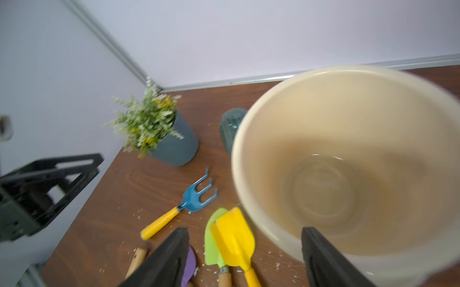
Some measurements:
Is my hand nearer to the lime-green trowel or to the blue fork? Use a full sentence.
Answer: From the fingertips, the nearer of the lime-green trowel and the blue fork is the lime-green trowel.
